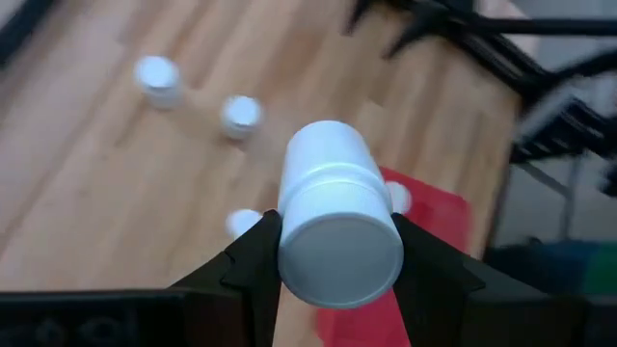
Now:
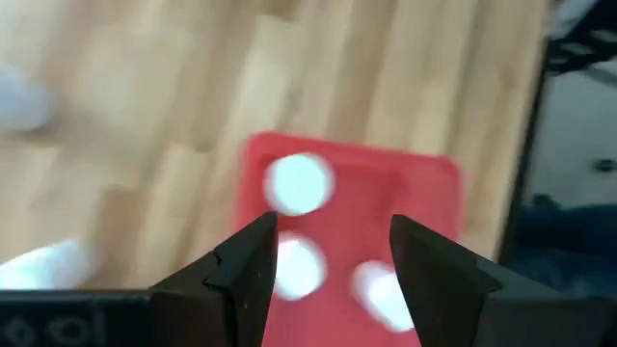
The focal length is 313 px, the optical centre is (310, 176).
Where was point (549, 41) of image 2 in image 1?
[514, 144]
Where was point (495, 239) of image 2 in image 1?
[478, 254]
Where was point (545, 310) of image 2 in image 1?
on the gripper
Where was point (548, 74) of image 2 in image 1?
[511, 164]
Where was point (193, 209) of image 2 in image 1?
hidden
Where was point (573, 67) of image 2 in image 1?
[521, 160]
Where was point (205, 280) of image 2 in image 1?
on the gripper
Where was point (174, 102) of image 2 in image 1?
hidden
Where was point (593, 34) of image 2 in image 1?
[535, 142]
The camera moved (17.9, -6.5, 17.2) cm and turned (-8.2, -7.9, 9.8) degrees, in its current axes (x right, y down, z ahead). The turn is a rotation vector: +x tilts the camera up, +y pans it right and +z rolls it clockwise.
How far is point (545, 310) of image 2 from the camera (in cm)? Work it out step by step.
Same point in image 1: it moves with the camera, so can't triangulate
Depth by eye: about 4.5 cm
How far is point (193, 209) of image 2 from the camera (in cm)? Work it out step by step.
Same point in image 1: hidden, so can't triangulate
Depth by eye: about 28.3 cm
